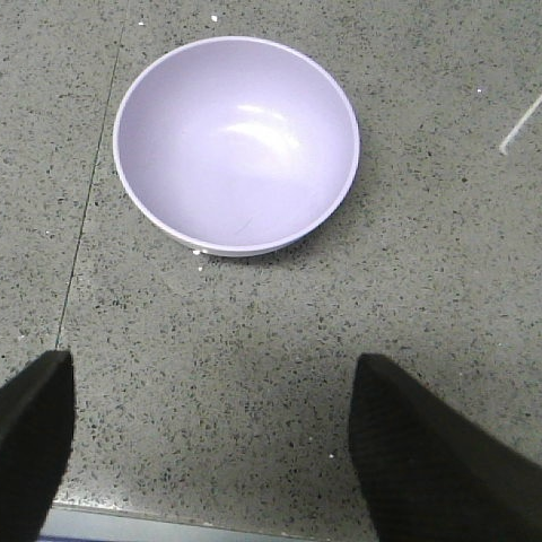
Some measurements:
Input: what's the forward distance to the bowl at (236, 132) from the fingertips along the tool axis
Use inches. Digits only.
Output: 10.2
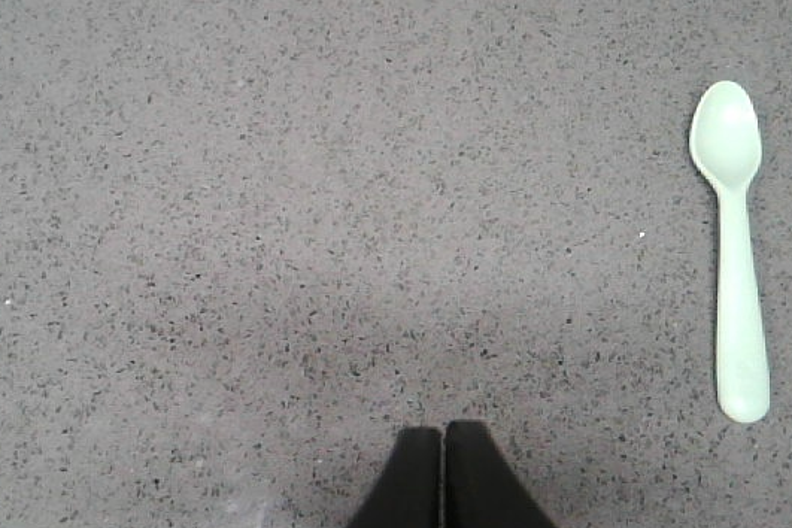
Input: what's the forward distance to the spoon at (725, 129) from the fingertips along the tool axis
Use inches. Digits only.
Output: 9.7
